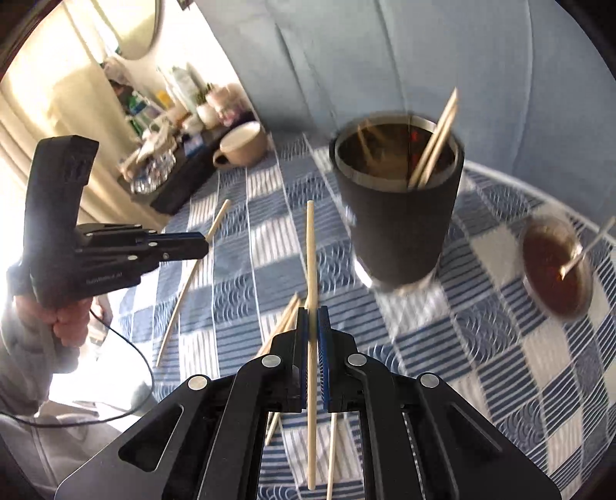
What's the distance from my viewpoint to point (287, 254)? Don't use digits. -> thirty-four centimetres
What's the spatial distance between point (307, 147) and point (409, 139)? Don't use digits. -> thirty-one centimetres
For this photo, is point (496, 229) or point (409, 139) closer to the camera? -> point (409, 139)
